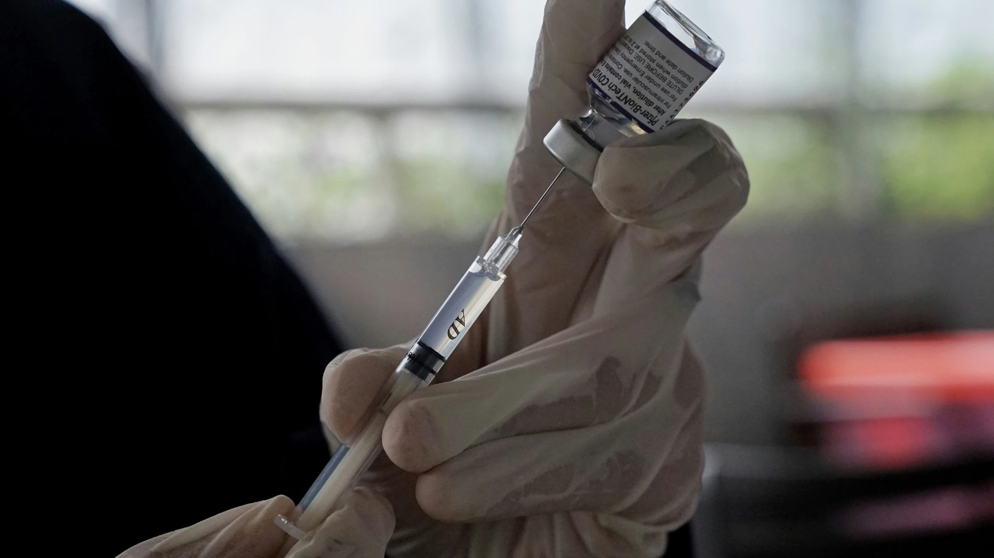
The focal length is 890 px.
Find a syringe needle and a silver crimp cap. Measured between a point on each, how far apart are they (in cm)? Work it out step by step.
Syringe needle: pixel (540, 199), depth ≈ 18.7 cm
Silver crimp cap: pixel (571, 150), depth ≈ 16.8 cm
Gap across the image ≈ 0.9 cm
Depth gap = 18.7 − 16.8 = 1.9 cm
Straight-line distance = √(gap across the image² + depth gap²) = √(0.9² + 1.9²) = 2.1 cm
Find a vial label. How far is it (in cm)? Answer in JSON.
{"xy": [649, 75], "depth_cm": 15.7}
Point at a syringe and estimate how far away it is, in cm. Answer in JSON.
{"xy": [410, 377], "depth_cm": 16.6}
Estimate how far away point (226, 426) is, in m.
0.24
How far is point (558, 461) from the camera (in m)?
0.17
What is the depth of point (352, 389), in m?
0.16
